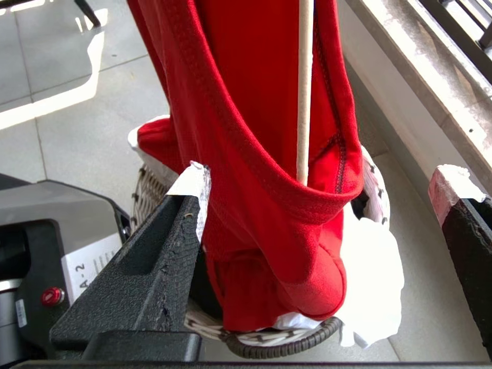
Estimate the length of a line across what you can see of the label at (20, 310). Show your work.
Actual span ≈ 4.0 cm
Opposite edges: (19, 300), (23, 326)
Span in the image = sqrt((23 - 19)^2 + (326 - 300)^2) = 26 px
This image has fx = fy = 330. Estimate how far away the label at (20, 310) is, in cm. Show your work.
Depth = focal length * actual span / span in the image = 330 * 4.0 / 26 = 50.8 cm
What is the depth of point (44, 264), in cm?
52.5
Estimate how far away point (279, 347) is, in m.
0.321
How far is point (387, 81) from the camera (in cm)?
74.0
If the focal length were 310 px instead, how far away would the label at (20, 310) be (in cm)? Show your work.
Depth = focal length * actual span / span in the image = 310 * 4.0 / 26 = 47.7 cm
